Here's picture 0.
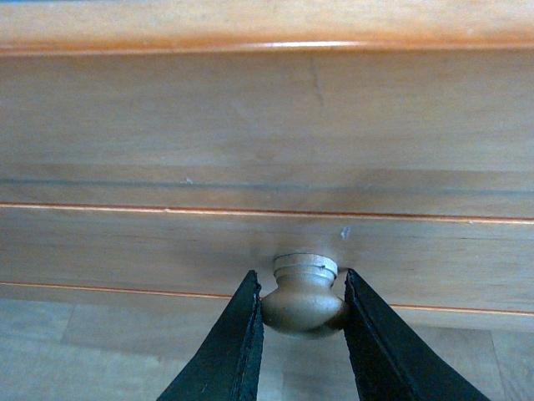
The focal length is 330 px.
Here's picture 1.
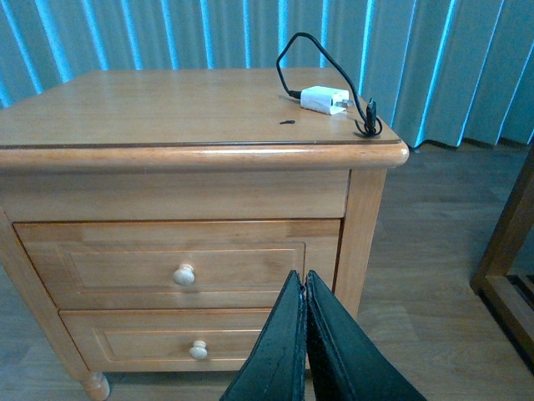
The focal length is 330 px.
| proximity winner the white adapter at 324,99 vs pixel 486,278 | The white adapter at 324,99. |
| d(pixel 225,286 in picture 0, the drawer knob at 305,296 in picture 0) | 0.042 meters. |
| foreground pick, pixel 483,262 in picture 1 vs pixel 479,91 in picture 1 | Pixel 483,262 in picture 1. |
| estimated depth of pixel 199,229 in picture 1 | 0.382 meters. |
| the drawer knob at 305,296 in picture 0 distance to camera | 0.085 meters. |
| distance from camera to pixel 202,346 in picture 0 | 0.068 meters. |
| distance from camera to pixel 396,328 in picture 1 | 0.725 meters. |
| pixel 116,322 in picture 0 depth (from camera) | 0.423 meters. |
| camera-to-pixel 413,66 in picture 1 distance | 1.391 meters. |
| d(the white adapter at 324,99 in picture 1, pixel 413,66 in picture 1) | 1.225 meters. |
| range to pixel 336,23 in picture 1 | 1.255 meters. |
